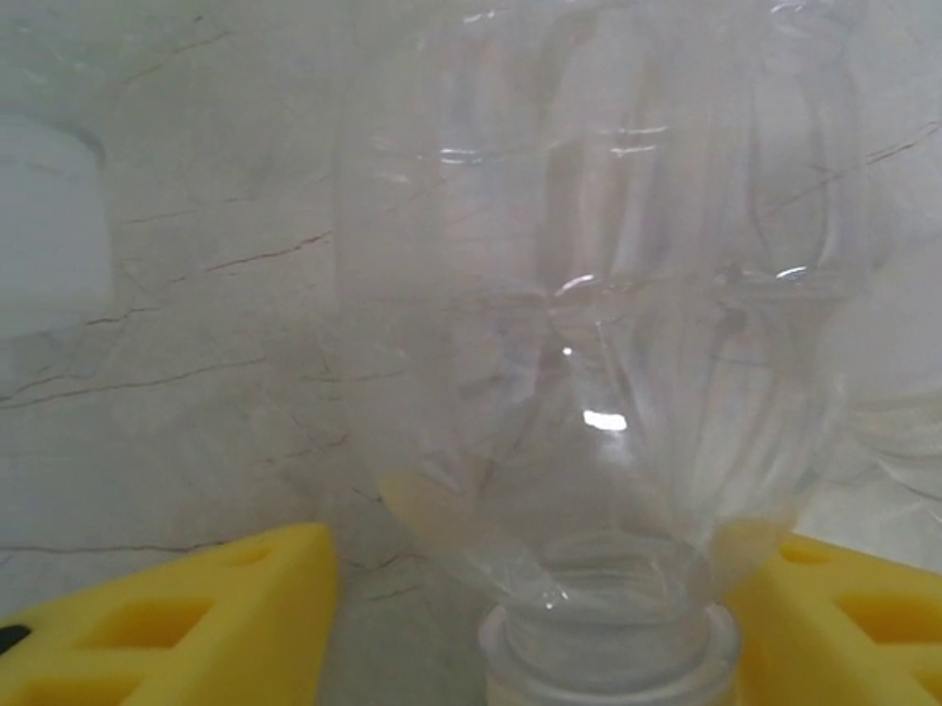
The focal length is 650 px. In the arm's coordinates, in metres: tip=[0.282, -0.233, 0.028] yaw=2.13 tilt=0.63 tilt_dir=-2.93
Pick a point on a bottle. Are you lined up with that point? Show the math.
Bottle: at (939, 356)
Where the gripper would land if it went straight down: (523, 557)
Error right in the image: about 0.044 m
Error up in the image: about 0.028 m
Image right, in the arm's axes = (cos(yaw), sin(yaw)) = (cos(2.13), sin(2.13)) = (-0.531, 0.848)
Image up, in the arm's axes = (-sin(yaw), cos(yaw)) = (-0.848, -0.531)
Move = error right * image right + error up * image up = 0.044 * (-0.531, 0.848) + 0.028 * (-0.848, -0.531) = (-0.047, 0.022) m
New position = tip + move = (0.282, -0.233) + (-0.047, 0.022) = (0.235, -0.211) m
Length of the move = sqrt((-0.047)^2 + 0.022^2) = 0.052 m
Lined up (within 0.02 m)? 0.052 >= 0.02, so no
